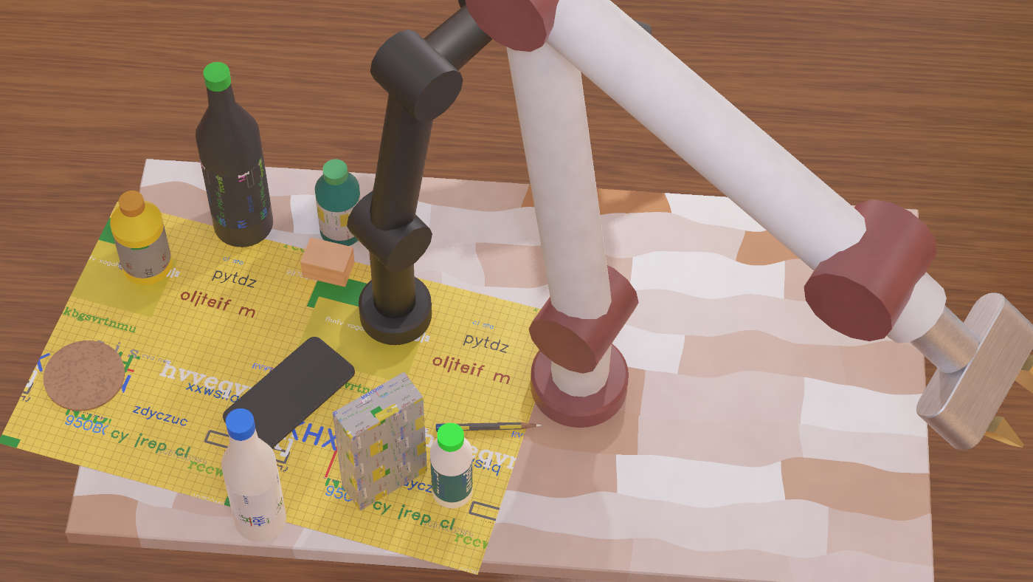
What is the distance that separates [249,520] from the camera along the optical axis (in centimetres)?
228.2

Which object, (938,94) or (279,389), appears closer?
(279,389)

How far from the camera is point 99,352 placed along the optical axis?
2.46 m

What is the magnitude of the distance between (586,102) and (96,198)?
83.7cm

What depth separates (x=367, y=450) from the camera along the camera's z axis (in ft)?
7.37

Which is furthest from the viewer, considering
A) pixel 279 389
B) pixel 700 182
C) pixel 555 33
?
pixel 700 182

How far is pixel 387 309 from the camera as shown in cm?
243.8

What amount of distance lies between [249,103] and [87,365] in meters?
1.07

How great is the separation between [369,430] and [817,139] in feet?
4.68

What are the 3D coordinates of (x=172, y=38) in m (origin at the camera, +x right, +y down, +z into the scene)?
(-0.599, -0.440, 3.514)

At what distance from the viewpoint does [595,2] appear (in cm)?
186.6

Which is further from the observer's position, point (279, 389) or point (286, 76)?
point (286, 76)

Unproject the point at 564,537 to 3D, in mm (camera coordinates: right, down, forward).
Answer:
(55, 285, 2336)

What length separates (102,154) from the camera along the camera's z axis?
3.38 meters

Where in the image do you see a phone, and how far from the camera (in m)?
(294, 389), 2.429 m

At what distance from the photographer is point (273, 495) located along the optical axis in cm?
225.8

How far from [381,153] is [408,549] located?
458mm

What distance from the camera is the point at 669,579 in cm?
232.0
